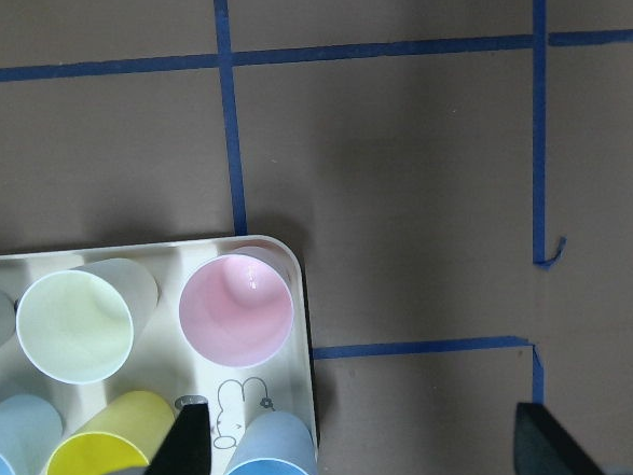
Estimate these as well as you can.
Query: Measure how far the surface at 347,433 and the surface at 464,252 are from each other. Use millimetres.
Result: around 185 mm
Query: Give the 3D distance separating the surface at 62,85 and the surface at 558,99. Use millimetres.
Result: around 380 mm
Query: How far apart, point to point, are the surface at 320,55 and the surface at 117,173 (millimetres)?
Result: around 183 mm
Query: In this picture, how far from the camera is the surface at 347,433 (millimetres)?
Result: around 433 mm
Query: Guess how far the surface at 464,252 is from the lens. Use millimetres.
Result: around 403 mm
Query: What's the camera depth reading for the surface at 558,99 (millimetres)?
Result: around 381 mm
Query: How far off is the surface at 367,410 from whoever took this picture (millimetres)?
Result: around 429 mm
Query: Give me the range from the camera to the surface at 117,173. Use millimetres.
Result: around 395 mm
